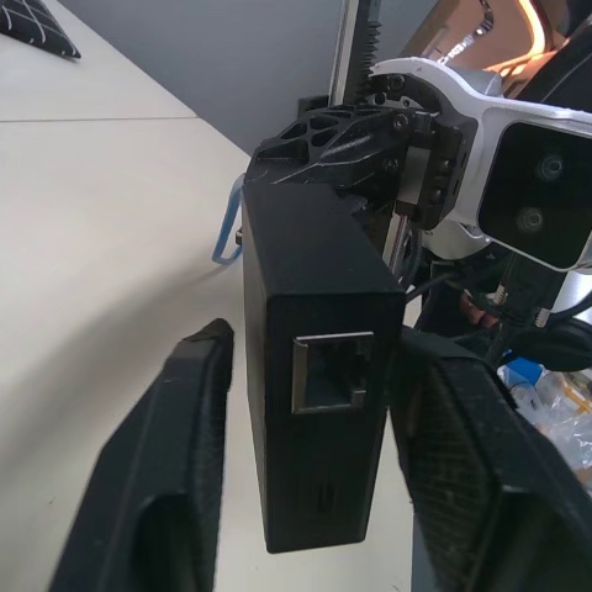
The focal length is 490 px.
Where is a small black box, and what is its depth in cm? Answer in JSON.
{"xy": [317, 358], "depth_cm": 8.0}
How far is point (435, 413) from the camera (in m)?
0.074
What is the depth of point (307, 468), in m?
0.091
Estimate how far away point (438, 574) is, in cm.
7.4
